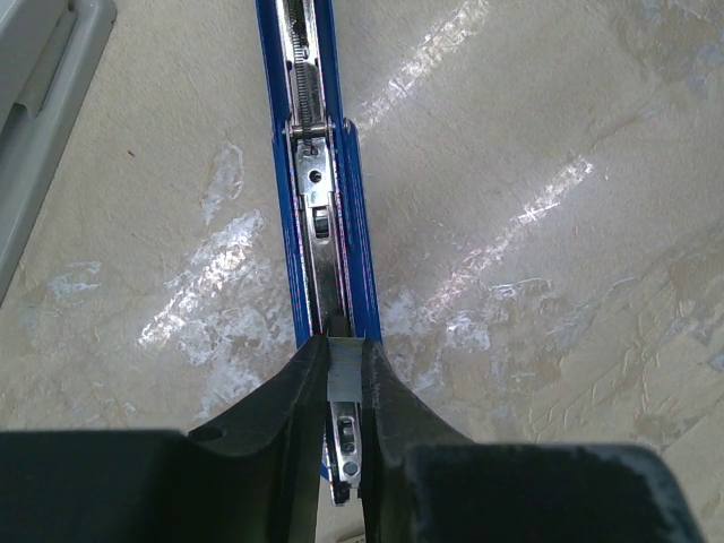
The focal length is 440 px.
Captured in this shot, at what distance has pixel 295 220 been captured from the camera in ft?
0.495

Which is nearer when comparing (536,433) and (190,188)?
(190,188)

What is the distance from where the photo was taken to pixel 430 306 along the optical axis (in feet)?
0.605

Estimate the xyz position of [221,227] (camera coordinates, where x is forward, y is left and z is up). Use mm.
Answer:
(177, 59, 19)

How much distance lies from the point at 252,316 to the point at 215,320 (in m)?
0.016

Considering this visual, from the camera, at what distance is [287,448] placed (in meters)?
0.066

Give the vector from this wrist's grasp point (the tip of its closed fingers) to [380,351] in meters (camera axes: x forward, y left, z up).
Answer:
(-0.019, -0.011, 0.002)

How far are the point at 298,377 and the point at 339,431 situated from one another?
63 millimetres

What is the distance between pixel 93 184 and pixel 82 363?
76 millimetres

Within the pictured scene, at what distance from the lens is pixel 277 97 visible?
144mm

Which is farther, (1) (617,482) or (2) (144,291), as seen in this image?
(2) (144,291)

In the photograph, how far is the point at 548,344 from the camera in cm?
18.9

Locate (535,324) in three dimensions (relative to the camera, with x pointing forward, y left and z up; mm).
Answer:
(187, -71, -21)

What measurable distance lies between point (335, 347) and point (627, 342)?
131 mm

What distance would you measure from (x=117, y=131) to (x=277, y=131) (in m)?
0.072

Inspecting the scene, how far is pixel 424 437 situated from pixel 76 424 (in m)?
0.185

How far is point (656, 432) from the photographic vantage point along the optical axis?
7.76 inches

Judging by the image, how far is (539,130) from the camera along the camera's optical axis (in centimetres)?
17.3

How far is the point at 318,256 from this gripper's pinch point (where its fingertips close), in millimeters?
33

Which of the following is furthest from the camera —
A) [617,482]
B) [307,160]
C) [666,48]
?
[666,48]

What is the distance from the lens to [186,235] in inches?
6.97

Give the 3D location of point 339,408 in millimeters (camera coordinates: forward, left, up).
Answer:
(156, 10, -47)

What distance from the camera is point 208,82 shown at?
167 millimetres

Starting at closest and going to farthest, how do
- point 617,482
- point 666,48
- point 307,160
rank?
point 617,482
point 307,160
point 666,48

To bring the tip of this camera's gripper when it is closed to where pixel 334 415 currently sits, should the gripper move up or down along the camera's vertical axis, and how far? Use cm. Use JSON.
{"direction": "down", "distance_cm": 2.6}

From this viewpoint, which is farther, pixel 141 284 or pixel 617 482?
pixel 141 284

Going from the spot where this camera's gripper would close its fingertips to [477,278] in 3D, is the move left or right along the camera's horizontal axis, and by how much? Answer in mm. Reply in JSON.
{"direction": "right", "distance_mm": 53}
